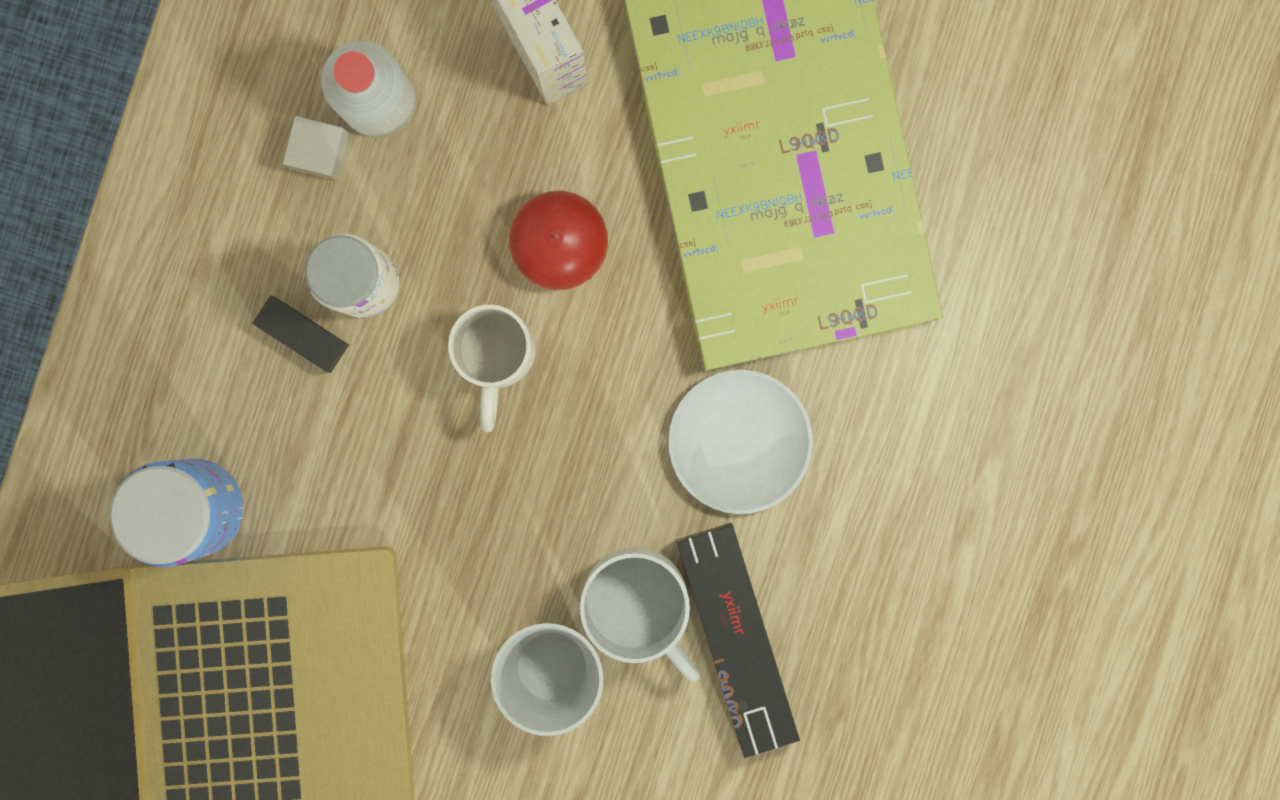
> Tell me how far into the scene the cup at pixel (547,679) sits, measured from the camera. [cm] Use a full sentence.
The scene depth at the cup at pixel (547,679) is 186 centimeters.
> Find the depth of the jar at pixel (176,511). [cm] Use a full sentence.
The estimated depth of the jar at pixel (176,511) from the camera is 172 centimeters.
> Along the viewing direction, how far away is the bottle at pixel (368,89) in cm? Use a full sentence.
In camera coordinates, the bottle at pixel (368,89) has a depth of 173 centimeters.
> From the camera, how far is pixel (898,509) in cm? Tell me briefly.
Looking through the camera, pixel (898,509) is about 187 centimeters away.
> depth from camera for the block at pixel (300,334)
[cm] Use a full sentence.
The photo places the block at pixel (300,334) at a depth of 184 centimeters.
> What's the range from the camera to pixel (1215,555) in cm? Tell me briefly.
Measured from the camera, pixel (1215,555) is 187 centimeters away.
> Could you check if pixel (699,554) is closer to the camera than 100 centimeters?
no
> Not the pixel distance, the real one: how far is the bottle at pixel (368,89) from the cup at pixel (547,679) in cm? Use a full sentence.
The bottle at pixel (368,89) and the cup at pixel (547,679) are 51 centimeters apart.
